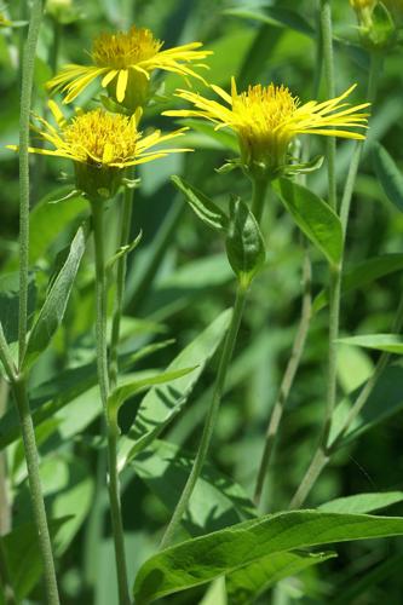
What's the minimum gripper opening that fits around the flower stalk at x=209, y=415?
To fit around the flower stalk at x=209, y=415, the fingers should spread 0.002 m.
